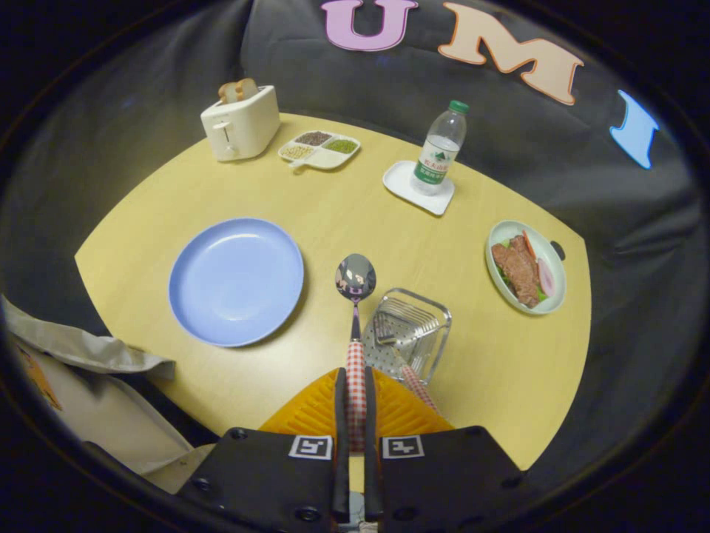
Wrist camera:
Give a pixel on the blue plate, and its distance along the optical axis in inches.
[236, 280], 13 inches
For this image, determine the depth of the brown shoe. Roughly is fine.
I don't see any brown shoe in this image.
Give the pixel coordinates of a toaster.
[242, 122]
